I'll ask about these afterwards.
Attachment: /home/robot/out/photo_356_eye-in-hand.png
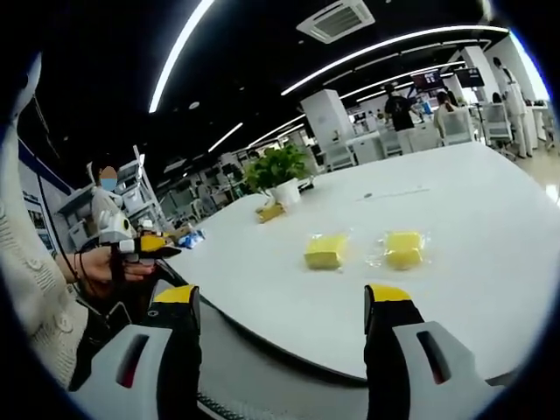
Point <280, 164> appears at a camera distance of 0.9 metres.
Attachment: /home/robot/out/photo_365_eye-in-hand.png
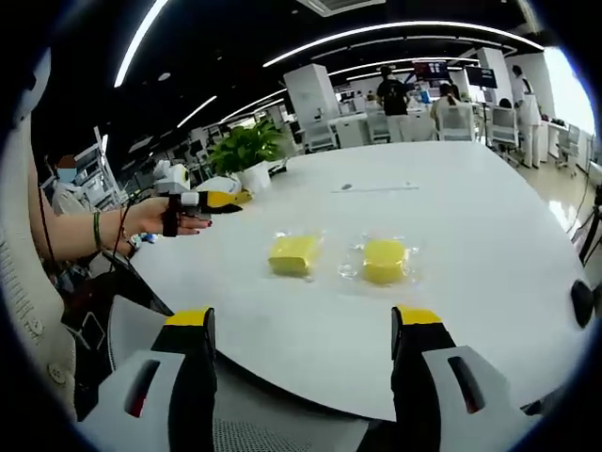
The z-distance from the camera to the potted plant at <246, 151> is 0.8 metres.
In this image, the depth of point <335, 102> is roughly 5.2 metres.
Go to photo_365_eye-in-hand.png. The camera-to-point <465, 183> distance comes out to 0.5 metres.
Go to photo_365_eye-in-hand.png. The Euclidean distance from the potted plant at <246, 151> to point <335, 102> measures 5.8 metres.
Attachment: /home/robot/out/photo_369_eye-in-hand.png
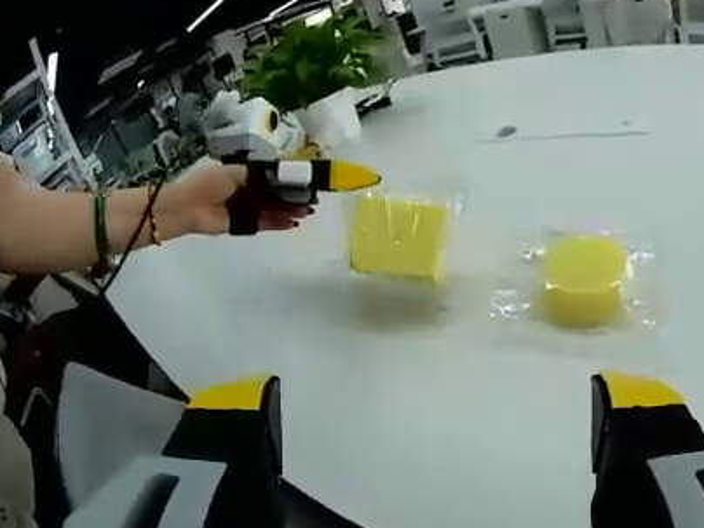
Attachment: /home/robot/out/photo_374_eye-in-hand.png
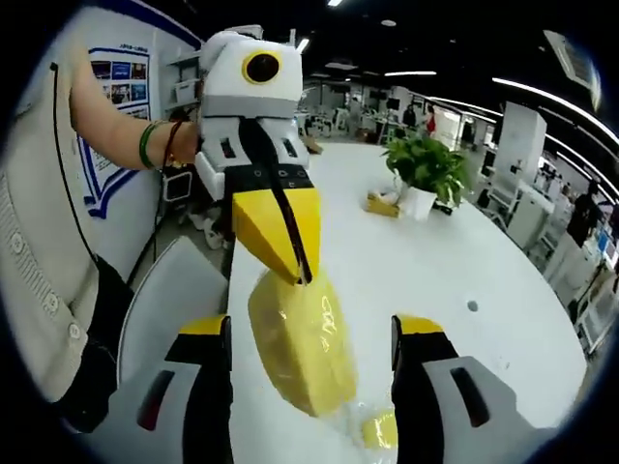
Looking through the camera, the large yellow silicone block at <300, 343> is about 0.1 metres away.
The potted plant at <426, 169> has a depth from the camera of 0.6 metres.
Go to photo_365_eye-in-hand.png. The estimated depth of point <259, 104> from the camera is 5.1 metres.
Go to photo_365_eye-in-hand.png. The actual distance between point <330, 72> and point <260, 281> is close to 6.9 metres.
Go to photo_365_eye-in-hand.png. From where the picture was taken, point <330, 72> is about 5.1 metres away.
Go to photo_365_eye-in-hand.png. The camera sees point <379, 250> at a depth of 0.3 metres.
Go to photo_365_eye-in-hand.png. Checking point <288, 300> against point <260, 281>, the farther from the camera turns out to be point <260, 281>.
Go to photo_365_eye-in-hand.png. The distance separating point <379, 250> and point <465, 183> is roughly 0.4 metres.
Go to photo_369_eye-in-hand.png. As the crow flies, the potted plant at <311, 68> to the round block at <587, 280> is 0.7 metres.
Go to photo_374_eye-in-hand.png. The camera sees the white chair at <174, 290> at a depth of 0.3 metres.
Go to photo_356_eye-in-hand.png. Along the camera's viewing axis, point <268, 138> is 5.9 metres out.
